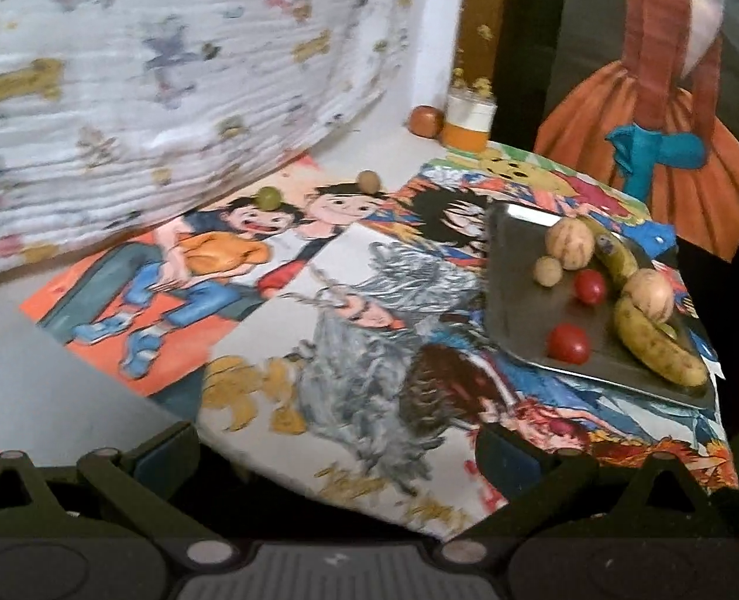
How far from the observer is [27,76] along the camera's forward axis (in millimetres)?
173

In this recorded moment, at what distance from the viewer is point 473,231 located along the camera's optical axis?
450 mm

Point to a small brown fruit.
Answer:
(547,271)

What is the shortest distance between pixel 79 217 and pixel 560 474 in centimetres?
31.9

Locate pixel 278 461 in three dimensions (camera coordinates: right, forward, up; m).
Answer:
(-0.042, 0.188, -0.075)

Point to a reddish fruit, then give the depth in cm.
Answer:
(426, 121), 74.5 cm

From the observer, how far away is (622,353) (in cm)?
31.3

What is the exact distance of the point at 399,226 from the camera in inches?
16.78

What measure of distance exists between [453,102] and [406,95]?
12.6 centimetres

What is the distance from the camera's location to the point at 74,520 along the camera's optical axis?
54 mm

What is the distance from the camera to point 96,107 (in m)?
0.230

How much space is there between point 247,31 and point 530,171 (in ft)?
1.754

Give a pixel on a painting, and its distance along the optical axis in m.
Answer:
[672, 92], 0.728 m

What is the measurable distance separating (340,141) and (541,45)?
60.5cm

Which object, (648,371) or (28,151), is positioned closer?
(28,151)

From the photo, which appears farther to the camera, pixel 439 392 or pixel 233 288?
pixel 233 288

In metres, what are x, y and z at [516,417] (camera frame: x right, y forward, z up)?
(0.088, 0.242, -0.069)

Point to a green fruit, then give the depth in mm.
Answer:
(268, 198), 412 mm

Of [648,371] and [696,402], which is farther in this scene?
[648,371]

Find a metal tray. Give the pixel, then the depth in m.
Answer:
(514,290), 0.363 m

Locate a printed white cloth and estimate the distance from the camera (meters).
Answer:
[99, 80], 0.222 meters

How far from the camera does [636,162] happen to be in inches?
33.69

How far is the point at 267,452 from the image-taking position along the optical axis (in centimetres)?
19.2
